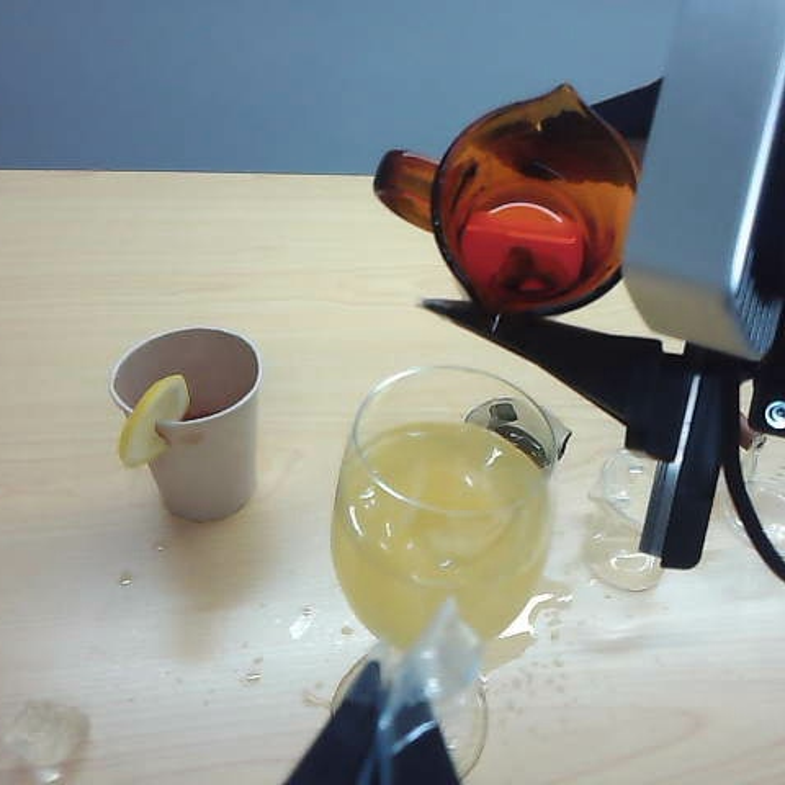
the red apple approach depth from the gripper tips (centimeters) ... red apple not found
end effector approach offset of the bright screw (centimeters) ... 11.1
